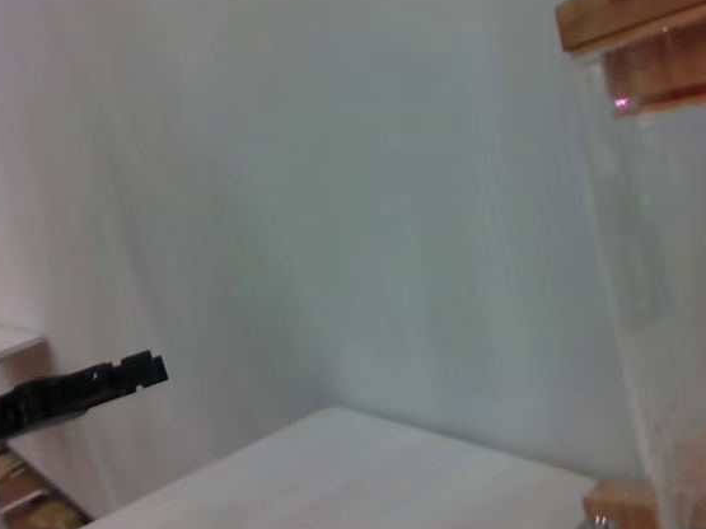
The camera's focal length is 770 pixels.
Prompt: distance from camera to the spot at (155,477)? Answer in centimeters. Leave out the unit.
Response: 143

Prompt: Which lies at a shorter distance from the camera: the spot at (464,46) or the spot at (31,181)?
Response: spot at (464,46)

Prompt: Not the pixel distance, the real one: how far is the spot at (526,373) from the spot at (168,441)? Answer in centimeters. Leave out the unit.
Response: 85

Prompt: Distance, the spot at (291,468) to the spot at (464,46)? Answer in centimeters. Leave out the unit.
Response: 43

